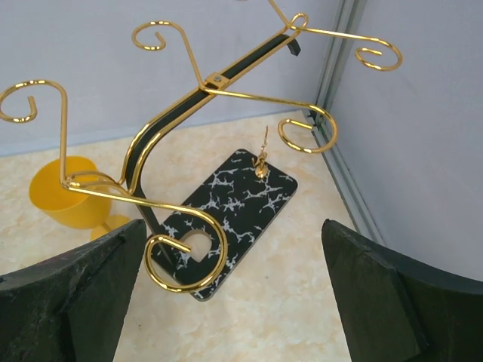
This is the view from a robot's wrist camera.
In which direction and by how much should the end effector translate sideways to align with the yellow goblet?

left by 0.196 meters

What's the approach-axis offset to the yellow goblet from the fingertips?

about 0.123 meters

